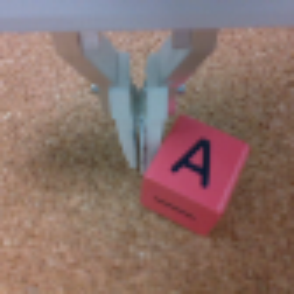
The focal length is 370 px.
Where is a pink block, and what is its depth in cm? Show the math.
Pixel: (190, 183)
Opposite edges: (158, 157), (230, 193)
Apparent span = √((230 - 158)² + (193 - 157)²) = 80 px
Actual span ≈ 3.3 cm
Distance = focal length · actual span / apparent span = 370 · 3.3 / 80 = 15.3 cm
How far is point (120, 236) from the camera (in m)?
0.177
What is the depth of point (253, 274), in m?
0.163
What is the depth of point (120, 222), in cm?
18.1
